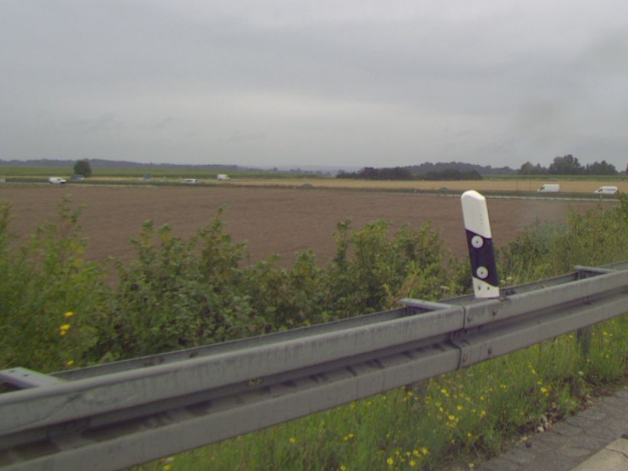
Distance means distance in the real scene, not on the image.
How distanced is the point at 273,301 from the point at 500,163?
5.96 m

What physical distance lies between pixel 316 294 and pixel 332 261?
2.04ft

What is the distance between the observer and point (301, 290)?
996 cm

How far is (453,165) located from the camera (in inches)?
151

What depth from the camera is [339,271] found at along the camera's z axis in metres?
10.7

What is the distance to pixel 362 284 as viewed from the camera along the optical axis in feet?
32.2

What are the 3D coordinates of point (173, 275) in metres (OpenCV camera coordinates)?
(-1.72, 0.47, 9.56)

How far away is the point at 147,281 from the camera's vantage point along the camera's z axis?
861 cm

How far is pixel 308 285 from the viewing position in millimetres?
10830

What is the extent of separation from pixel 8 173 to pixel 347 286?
5813 mm

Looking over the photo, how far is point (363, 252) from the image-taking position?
32.0 feet

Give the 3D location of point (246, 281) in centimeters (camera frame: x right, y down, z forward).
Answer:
(-80, 54, 939)

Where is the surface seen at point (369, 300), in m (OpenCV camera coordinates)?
(0.80, 0.84, 10.08)

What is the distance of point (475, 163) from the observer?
146 inches

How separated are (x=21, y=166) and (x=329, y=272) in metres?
5.10

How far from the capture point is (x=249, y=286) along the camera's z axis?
31.2 ft
